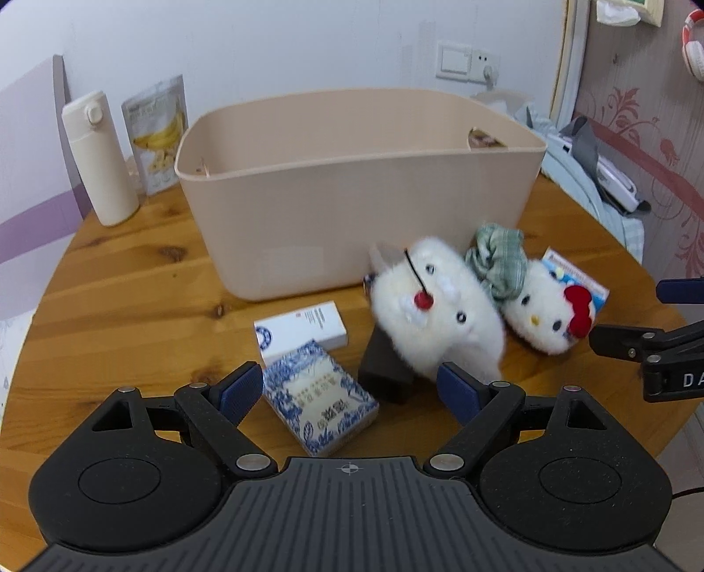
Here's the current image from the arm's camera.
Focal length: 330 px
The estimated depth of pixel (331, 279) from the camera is 25cm.
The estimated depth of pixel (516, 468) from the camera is 5cm.
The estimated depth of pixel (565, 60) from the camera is 58cm.
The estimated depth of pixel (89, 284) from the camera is 28cm.
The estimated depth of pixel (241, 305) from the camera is 26cm.
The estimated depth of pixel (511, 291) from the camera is 20cm.
